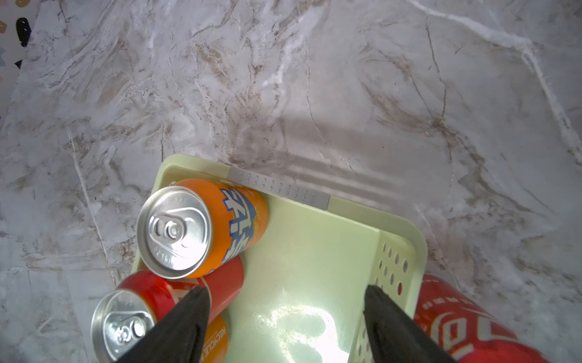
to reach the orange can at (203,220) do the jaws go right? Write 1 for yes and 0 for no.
0
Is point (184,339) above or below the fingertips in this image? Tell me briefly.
Point (184,339) appears below the fingertips in the image.
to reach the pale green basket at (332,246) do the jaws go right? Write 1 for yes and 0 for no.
1
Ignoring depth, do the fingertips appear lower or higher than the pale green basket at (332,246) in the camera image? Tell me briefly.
In the camera image, the fingertips appear lower than the pale green basket at (332,246).
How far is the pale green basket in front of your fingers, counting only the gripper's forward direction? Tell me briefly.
Roughly 101 millimetres ahead of the tips.
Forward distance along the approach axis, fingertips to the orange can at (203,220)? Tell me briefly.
41 millimetres forward.
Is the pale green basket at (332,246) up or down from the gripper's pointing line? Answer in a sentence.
It's down.
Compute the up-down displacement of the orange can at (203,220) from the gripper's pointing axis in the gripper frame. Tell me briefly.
Estimate: 10 millimetres up.
